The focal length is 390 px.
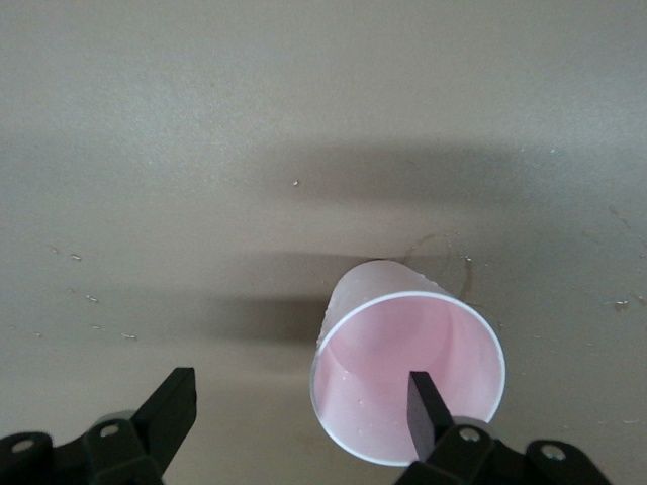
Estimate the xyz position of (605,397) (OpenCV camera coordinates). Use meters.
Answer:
(0.180, 0.098, 0.252)

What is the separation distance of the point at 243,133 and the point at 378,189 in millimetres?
79

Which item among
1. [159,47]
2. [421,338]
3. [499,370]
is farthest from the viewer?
[421,338]

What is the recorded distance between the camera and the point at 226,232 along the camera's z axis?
22.0 cm

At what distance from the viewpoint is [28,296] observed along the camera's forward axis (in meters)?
0.226

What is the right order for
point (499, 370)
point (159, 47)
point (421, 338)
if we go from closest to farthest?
point (499, 370) < point (159, 47) < point (421, 338)

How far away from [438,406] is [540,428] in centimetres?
18.3

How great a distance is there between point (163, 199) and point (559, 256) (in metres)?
0.228

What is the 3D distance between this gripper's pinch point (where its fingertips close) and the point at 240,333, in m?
0.083

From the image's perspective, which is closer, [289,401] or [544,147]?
[544,147]

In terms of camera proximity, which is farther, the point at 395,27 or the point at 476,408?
the point at 395,27

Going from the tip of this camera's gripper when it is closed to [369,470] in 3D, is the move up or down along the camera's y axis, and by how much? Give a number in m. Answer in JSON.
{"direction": "down", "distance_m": 0.088}

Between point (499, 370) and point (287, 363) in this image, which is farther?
point (287, 363)

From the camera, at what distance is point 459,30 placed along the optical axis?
7.76 inches

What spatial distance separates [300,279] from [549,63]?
0.176 meters

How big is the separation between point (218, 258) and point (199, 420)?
110 millimetres

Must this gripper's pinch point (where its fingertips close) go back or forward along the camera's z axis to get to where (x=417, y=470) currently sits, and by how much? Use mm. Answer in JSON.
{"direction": "back", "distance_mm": 77}

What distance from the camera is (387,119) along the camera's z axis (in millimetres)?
207

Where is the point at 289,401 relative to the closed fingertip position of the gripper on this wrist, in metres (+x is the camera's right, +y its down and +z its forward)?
(-0.013, 0.036, 0.083)

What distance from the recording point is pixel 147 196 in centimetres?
21.4

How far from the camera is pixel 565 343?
0.792 feet

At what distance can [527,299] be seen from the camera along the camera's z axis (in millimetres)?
234

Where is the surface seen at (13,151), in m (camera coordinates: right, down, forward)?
(-0.166, -0.051, 0.206)

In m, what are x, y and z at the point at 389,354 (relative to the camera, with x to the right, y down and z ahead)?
(0.037, 0.064, 0.232)

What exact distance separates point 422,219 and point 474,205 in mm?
30

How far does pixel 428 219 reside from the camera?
221 millimetres

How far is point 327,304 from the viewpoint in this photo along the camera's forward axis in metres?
0.232
